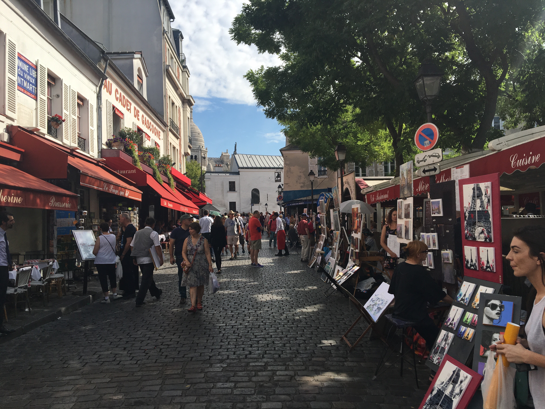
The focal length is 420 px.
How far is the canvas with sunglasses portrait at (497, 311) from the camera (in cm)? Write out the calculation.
Endpoints: (483, 312), (512, 312)
Actual size ≈ 21.0 cm
Size in the image = 512 - 483 = 29 px
Depth = focal length × actual size / size in the image = 420 × 21.0 / 29 = 304.1 cm
